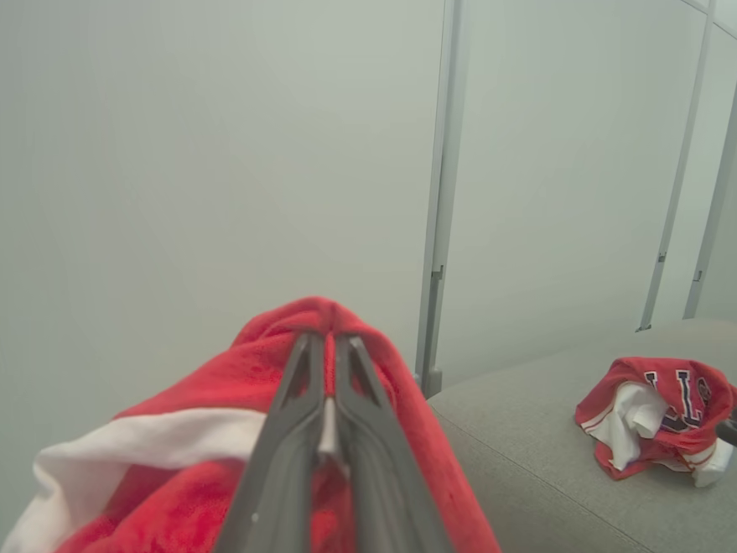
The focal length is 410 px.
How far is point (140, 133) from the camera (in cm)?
58.6
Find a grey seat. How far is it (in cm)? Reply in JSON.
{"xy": [640, 536], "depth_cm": 40.5}
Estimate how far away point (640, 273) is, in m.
1.406
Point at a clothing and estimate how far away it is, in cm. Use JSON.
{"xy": [655, 408], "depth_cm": 46.0}
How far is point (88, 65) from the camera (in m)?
0.533
